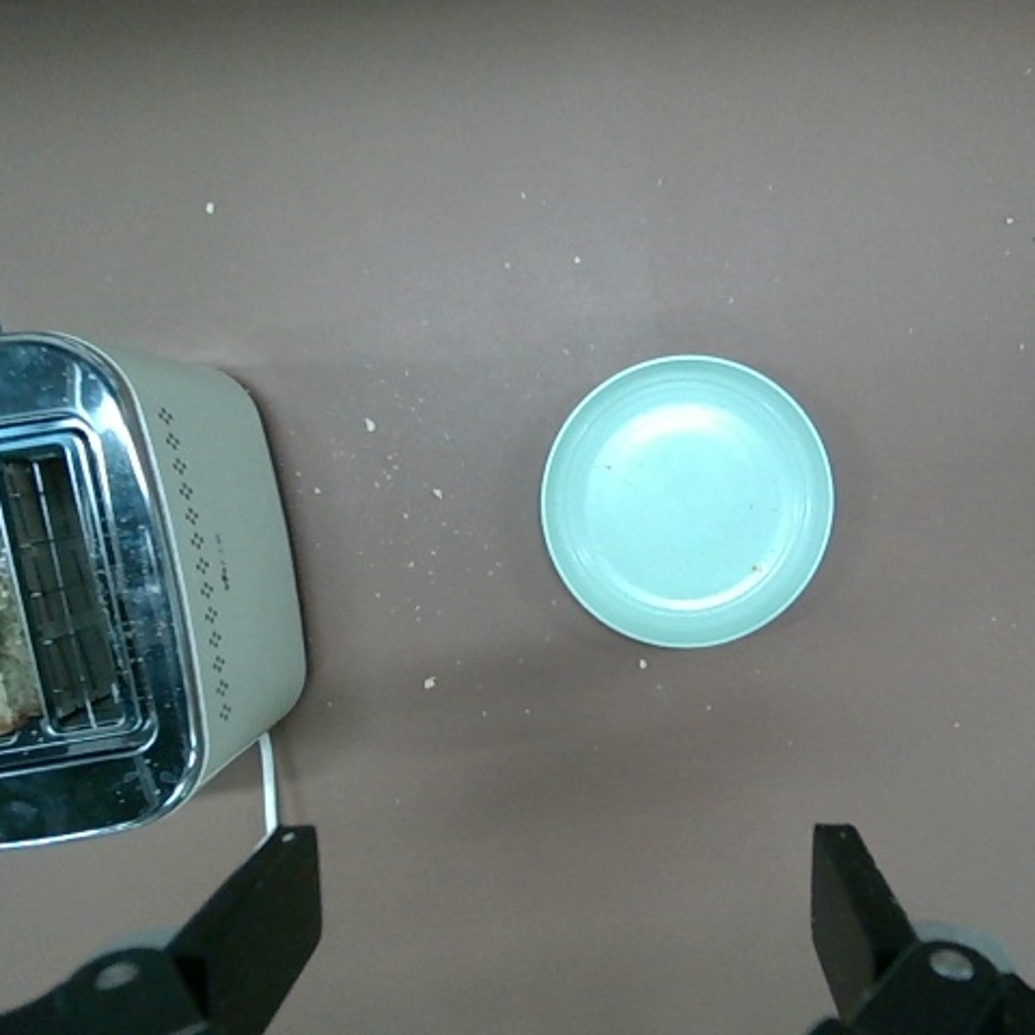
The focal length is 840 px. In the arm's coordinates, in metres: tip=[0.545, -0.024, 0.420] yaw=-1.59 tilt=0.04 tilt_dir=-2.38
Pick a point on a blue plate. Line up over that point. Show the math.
Blue plate: pixel (688, 494)
Going straight down, the gripper lands at: (590, 547)
Offset right in the picture: about 0.069 m
Offset up in the picture: about 0.034 m
Picture right, in the arm's axes = (cos(yaw), sin(yaw)) = (cos(-1.59), sin(-1.59)) = (-0.019, -1.000)
Picture up, in the arm's axes = (-sin(yaw), cos(yaw)) = (1.000, -0.019)
Move = offset right * picture right + offset up * picture up = 0.069 * (-0.019, -1.000) + 0.034 * (1.000, -0.019) = (0.033, -0.070) m
Target = tip + move = (0.545, -0.024) + (0.033, -0.070) = (0.578, -0.094) m
Length of the move = sqrt(0.033^2 + (-0.070)^2) = 0.077 m
Lined up before moving (within 0.02 m)? 0.077 >= 0.02, so no
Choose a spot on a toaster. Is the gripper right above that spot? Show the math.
Toaster: pixel (108, 473)
Going straight down, the gripper lands at: (590, 547)
Offset right in the picture: about -0.225 m
Offset up in the picture: about 0.066 m
Picture right, in the arm's axes = (cos(yaw), sin(yaw)) = (cos(-1.59), sin(-1.59)) = (-0.019, -1.000)
Picture up, in the arm's axes = (-sin(yaw), cos(yaw)) = (1.000, -0.019)
Move = offset right * picture right + offset up * picture up = -0.225 * (-0.019, -1.000) + 0.066 * (1.000, -0.019) = (0.070, 0.224) m
Target = tip + move = (0.545, -0.024) + (0.070, 0.224) = (0.615, 0.200) m
Length of the move = sqrt(0.070^2 + 0.224^2) = 0.235 m
Lined up (within 0.02 m)? 0.235 >= 0.02, so no
